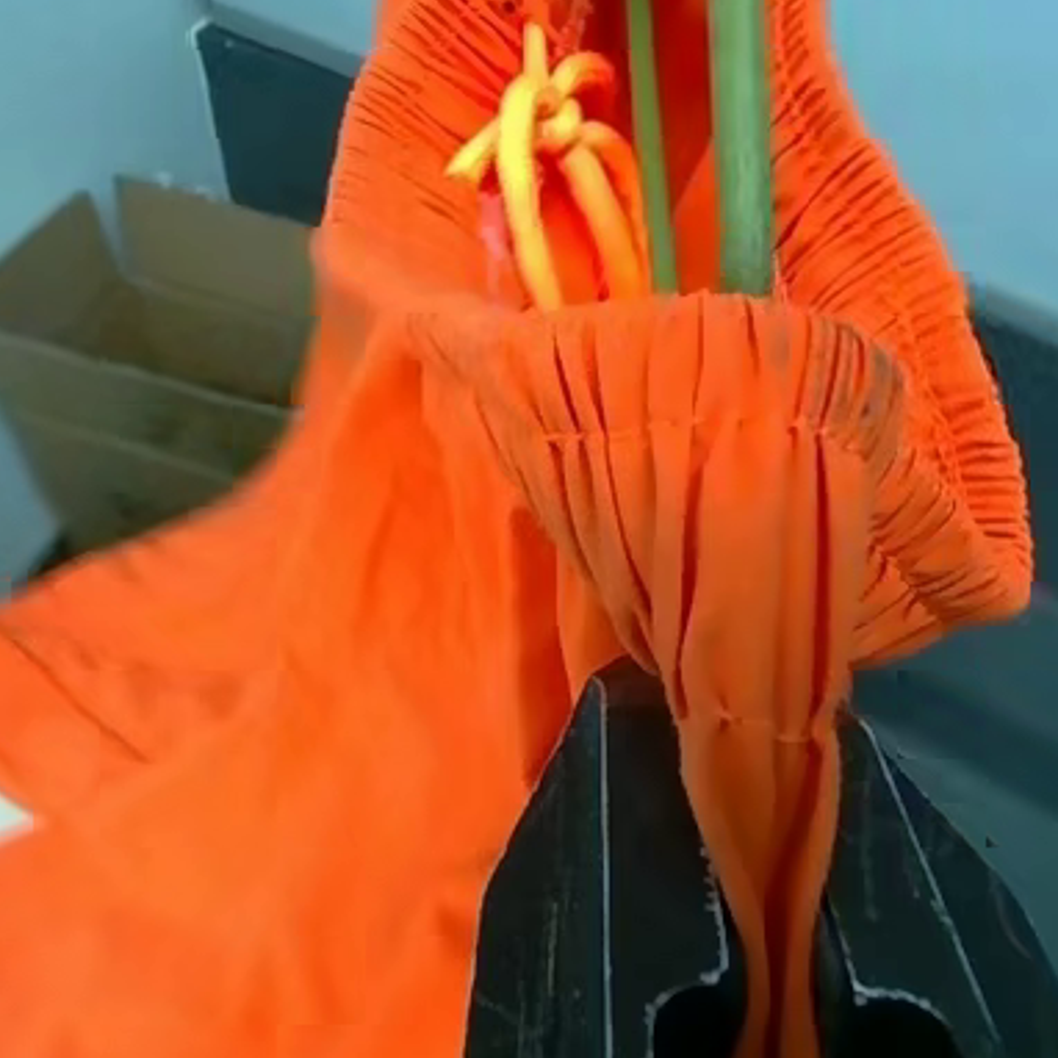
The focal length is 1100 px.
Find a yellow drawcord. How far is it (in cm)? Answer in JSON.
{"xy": [541, 128], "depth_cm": 12.7}
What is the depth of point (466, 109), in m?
0.132
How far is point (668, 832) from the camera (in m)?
0.069
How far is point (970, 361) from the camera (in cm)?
11.9
